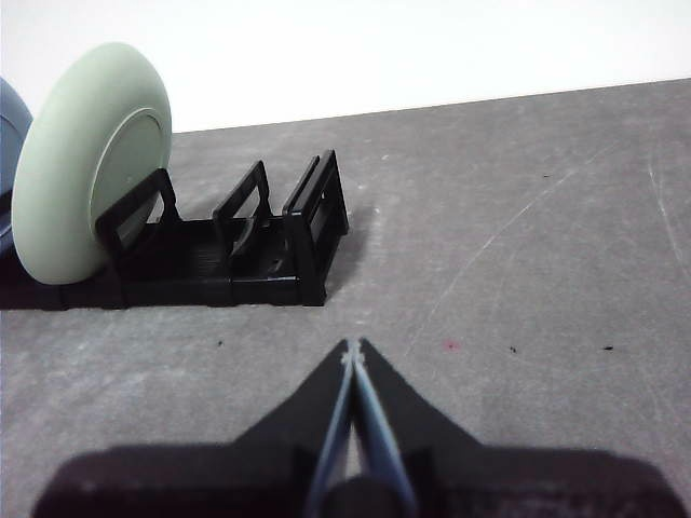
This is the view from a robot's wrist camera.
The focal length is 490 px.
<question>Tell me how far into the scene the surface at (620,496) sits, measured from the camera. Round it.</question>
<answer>~2 inches</answer>
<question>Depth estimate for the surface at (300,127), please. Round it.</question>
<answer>~30 inches</answer>
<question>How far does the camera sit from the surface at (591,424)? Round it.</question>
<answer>~10 inches</answer>
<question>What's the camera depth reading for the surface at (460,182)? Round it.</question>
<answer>~20 inches</answer>
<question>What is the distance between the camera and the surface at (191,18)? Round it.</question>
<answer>~29 inches</answer>
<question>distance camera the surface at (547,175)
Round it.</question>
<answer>~19 inches</answer>
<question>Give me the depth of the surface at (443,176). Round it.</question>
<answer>~21 inches</answer>
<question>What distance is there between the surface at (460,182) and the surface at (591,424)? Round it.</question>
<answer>~12 inches</answer>
